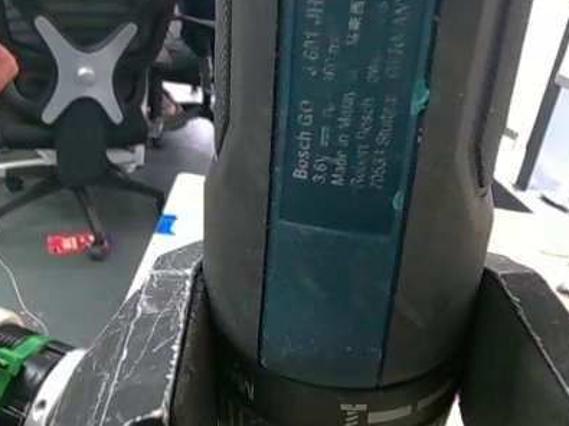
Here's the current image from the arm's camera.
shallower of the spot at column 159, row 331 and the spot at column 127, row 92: spot at column 159, row 331
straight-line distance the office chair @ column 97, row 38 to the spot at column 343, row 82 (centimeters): 148
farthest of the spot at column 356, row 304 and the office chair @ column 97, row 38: office chair @ column 97, row 38
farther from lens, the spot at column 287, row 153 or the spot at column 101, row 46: spot at column 101, row 46
